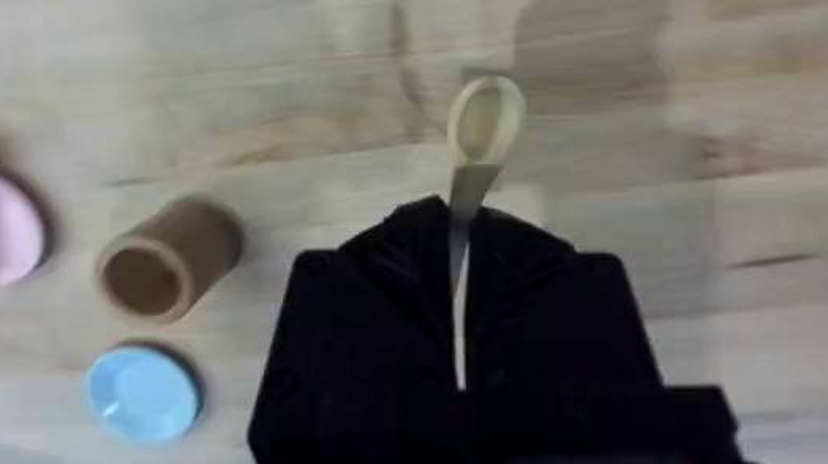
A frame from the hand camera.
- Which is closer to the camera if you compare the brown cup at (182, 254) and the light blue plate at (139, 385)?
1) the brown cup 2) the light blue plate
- 1
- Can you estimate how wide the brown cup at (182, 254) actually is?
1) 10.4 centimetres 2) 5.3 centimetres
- 2
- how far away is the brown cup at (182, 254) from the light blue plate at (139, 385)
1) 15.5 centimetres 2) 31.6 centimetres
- 1
